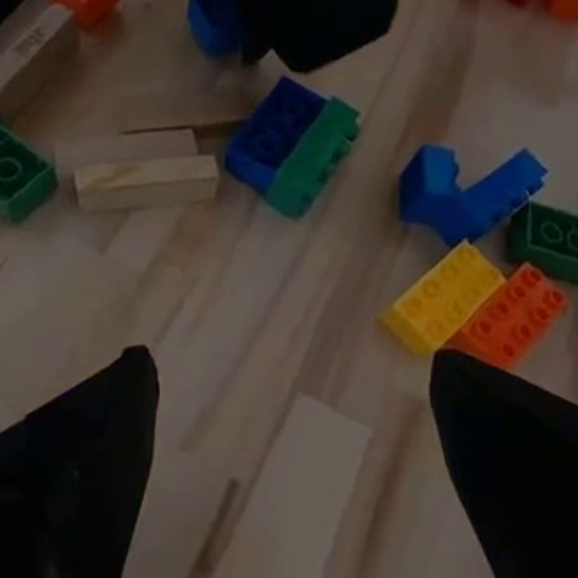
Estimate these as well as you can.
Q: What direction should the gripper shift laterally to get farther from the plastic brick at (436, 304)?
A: left
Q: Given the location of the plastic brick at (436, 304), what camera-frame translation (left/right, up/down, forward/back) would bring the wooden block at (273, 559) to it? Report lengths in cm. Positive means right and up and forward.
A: 8.6, 11.0, 4.4
